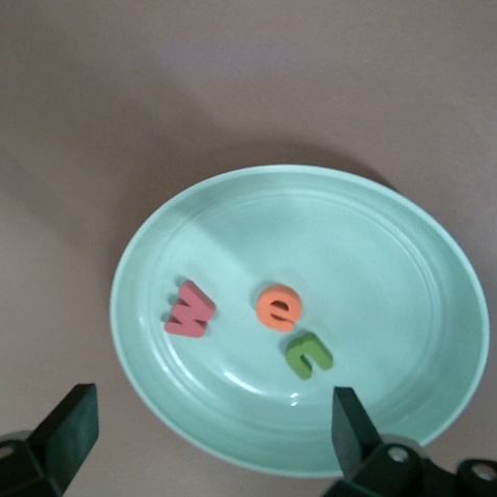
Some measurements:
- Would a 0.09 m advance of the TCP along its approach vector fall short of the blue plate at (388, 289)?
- No
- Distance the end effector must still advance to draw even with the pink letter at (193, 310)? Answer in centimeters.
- 7.1 cm
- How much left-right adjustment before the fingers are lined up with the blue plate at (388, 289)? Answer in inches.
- 3.5 in to the right
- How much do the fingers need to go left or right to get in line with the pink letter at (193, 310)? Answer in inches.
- 0.7 in to the left
